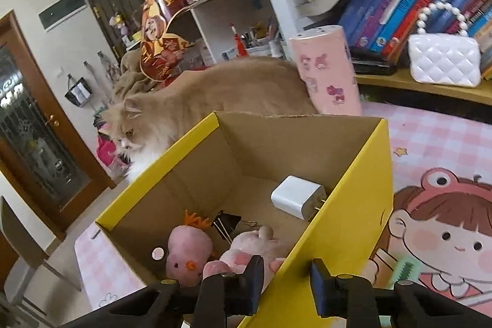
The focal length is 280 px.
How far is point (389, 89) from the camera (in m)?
0.492
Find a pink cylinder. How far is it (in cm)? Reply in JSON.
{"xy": [328, 72], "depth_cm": 38.3}
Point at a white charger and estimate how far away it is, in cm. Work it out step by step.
Pixel: (299, 197)
Edge pixels: (290, 214), (306, 180)
Span in pixels = √((306 - 290)² + (214 - 180)²) = 38 px
True span ≈ 4.0 cm
Distance from the camera = focal length × true span / span in pixels = 280 × 4.0 / 38 = 29.5 cm
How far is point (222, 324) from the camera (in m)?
0.066
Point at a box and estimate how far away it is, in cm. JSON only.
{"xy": [354, 219], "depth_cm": 17.5}
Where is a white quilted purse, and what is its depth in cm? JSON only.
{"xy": [444, 59], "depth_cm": 34.8}
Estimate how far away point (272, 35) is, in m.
0.743
